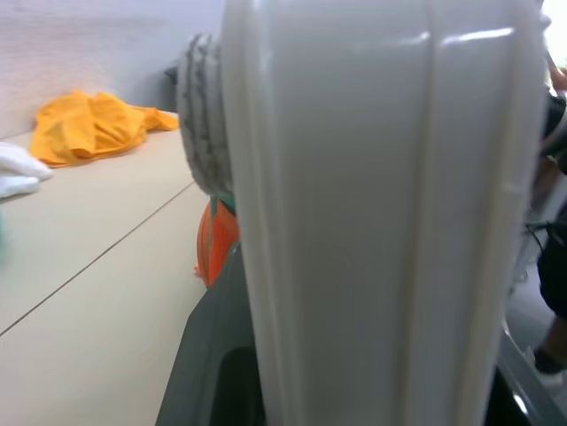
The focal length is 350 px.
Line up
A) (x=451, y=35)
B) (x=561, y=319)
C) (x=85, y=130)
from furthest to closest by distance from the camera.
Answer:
(x=561, y=319)
(x=85, y=130)
(x=451, y=35)

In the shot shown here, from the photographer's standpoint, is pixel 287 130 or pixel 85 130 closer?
pixel 287 130

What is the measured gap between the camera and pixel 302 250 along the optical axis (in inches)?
2.32

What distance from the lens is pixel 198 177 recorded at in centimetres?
6.3

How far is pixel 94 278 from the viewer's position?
33.4 centimetres

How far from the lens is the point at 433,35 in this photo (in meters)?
0.05

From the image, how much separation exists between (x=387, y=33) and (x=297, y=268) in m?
0.04

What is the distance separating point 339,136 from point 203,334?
42 mm

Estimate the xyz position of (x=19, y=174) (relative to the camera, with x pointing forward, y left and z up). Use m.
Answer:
(0.457, 0.349, 0.053)

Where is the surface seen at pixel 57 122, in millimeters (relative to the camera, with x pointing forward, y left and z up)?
(606, 397, 161)

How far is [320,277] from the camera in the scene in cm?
6.0

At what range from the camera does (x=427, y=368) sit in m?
0.07

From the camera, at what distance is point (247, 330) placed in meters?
0.06

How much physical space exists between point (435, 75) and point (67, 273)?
375 millimetres

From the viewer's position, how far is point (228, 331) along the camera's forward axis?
0.206 feet

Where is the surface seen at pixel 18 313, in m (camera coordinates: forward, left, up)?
(0.291, 0.225, -0.084)

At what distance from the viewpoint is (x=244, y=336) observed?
6.2cm

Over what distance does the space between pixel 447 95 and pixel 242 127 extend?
0.03 meters

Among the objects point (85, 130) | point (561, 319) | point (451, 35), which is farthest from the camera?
point (561, 319)

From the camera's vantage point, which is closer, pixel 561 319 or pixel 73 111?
pixel 73 111

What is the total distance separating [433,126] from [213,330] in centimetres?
5.1

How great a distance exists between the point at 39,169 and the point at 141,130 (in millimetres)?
193
